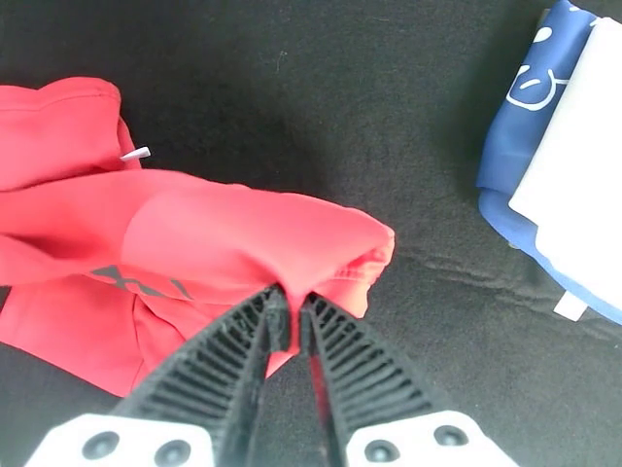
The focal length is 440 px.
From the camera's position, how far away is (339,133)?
0.917 ft

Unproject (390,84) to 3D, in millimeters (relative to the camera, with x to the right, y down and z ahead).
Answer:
(43, -94, 277)

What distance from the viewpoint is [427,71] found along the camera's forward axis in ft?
0.906

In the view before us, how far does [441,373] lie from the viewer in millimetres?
290

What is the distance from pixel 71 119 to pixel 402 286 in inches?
8.65

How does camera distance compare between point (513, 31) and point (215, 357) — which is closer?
point (215, 357)

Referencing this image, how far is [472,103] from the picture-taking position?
0.277 m

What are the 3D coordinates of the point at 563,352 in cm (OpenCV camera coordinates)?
(15.8, 7.8, 28.9)

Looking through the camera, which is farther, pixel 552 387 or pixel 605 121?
pixel 552 387

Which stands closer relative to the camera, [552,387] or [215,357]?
[215,357]

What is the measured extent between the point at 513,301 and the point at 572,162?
4.22 inches

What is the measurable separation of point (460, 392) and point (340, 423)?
23.5cm

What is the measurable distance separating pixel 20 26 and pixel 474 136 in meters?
0.296

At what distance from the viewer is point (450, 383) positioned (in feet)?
0.952

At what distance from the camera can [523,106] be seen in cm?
23.9

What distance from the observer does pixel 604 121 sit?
213mm

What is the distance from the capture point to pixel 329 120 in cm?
27.9
